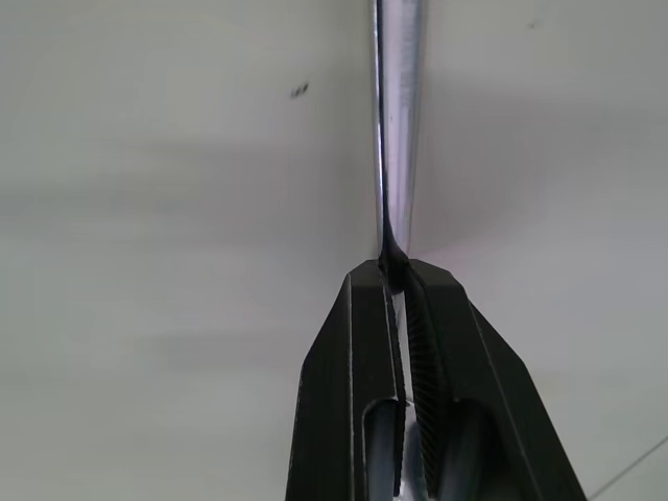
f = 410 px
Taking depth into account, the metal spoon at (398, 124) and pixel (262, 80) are 1 inch apart.
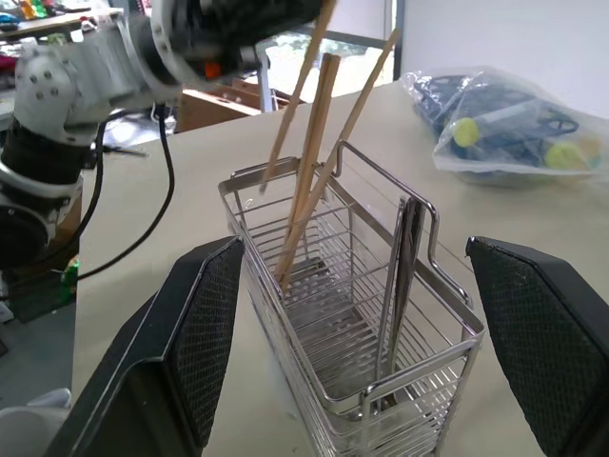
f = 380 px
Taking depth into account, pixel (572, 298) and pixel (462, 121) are 18 inches apart.
